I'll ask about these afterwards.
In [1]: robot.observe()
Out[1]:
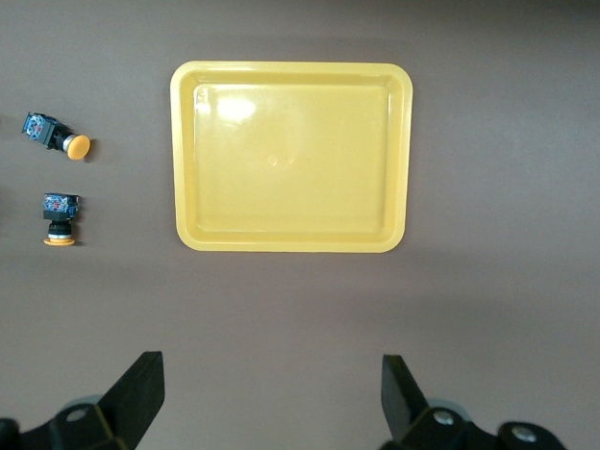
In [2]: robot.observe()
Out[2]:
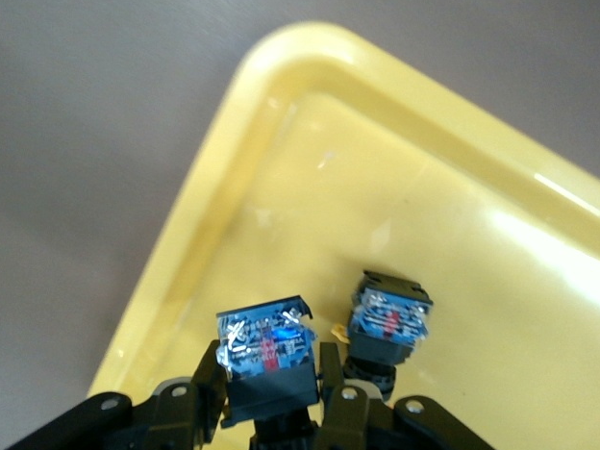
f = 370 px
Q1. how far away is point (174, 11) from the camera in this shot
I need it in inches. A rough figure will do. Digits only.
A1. 7

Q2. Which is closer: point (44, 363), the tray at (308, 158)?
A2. tray at (308, 158)

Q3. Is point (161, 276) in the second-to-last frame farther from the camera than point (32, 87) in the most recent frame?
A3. yes

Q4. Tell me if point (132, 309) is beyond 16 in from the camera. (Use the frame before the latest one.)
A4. yes

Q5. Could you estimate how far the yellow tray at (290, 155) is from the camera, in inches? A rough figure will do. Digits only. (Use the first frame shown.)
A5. 22

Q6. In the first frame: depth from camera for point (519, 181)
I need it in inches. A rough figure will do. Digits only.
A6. 22

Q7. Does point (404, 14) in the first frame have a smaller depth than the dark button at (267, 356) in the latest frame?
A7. no

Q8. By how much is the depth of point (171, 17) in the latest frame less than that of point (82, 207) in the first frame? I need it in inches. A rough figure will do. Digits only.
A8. 15

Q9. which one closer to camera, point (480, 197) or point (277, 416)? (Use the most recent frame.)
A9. point (277, 416)

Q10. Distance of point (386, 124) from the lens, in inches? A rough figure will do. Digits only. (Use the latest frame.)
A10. 7

